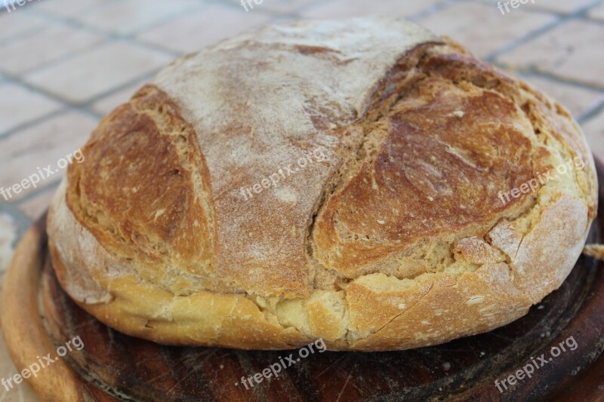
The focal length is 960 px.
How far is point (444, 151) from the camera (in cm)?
47.2
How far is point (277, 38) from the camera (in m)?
0.534
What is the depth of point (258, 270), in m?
0.456
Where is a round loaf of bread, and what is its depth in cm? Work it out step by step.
Location: (323, 195)
Edge pixels: (51, 214), (595, 176)
Apparent size = sqrt((595 - 51)**2 + (214 - 176)**2) = 545 px
Real size ~ 27.0 cm
Distance from the camera = focal length * real size / apparent size = 960 * 27.0 / 545 = 47.6 cm
